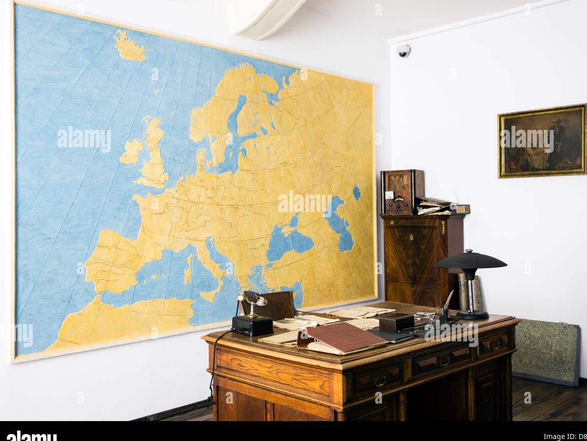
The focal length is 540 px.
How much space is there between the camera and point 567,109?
5.30m

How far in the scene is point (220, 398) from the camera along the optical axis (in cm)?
311

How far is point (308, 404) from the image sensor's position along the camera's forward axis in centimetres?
261

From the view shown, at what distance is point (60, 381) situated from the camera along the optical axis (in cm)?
390

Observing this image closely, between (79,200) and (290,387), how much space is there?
2.23 m

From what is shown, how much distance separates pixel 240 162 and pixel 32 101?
181 centimetres

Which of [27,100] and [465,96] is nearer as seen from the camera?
[27,100]

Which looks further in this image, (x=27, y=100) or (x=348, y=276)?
(x=348, y=276)

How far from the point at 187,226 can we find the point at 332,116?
86.6 inches

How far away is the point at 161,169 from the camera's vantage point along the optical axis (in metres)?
4.45

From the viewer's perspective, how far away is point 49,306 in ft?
12.6

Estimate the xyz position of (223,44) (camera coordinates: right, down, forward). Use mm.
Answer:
(-628, -1576, 4921)

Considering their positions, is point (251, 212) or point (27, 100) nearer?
point (27, 100)

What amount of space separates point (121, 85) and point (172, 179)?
0.82 m

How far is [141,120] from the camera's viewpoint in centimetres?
434

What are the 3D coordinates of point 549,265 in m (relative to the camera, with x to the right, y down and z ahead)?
(2.59, 0.45, 5.44)

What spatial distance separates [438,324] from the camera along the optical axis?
10.5 feet

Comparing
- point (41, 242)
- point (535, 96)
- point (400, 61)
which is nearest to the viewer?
point (41, 242)

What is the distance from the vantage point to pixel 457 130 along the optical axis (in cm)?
619

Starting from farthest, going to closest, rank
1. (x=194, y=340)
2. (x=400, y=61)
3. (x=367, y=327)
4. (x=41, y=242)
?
(x=400, y=61) > (x=194, y=340) > (x=41, y=242) > (x=367, y=327)

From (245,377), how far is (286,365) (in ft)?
1.12

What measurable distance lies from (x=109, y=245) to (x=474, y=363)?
2722 mm

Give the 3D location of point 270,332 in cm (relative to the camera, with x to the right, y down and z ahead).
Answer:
(-13, 64, 309)
